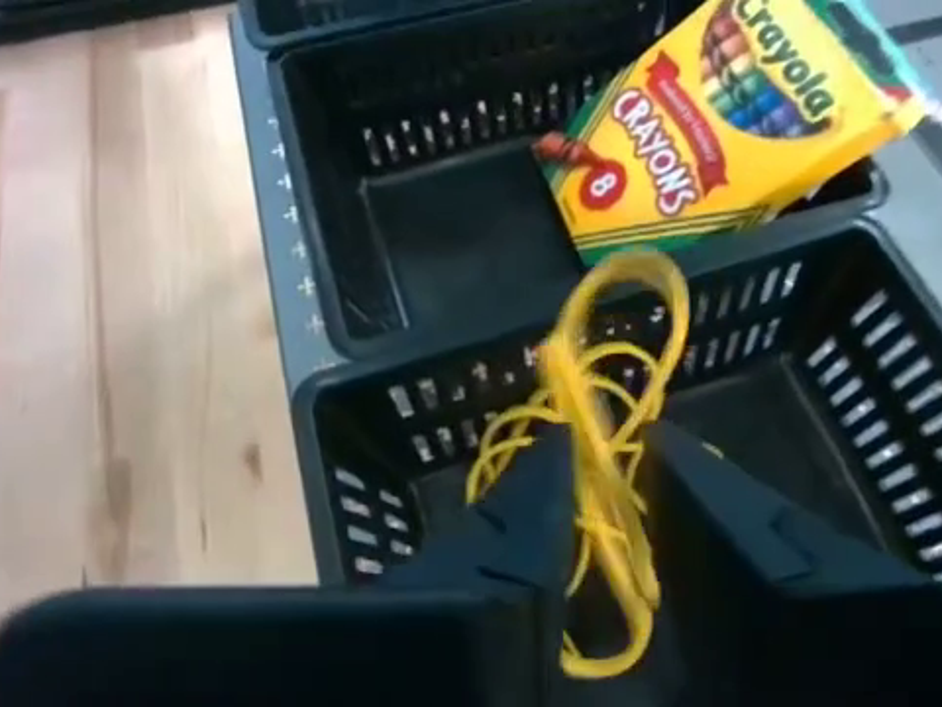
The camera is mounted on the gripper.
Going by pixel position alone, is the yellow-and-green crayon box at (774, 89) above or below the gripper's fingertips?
Above
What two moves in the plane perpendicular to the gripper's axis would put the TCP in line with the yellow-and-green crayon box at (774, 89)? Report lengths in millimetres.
Right by 51 mm and up by 62 mm
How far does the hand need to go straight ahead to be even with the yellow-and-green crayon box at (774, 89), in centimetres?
~10.3 cm
